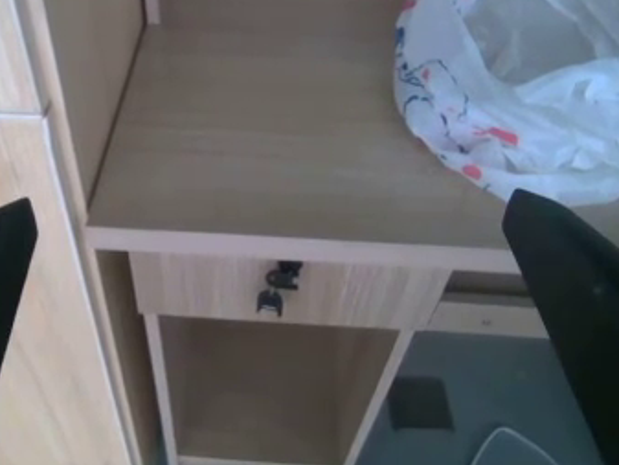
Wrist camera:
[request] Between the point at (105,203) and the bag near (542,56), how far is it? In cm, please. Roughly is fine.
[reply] ~48 cm
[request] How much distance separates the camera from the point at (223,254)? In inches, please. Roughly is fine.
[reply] ~20 in
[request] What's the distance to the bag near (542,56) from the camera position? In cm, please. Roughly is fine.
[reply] ~68 cm
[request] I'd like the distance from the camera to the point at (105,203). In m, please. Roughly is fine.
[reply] ~0.49 m
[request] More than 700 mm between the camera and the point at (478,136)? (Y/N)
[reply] N
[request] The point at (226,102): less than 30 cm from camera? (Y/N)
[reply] N
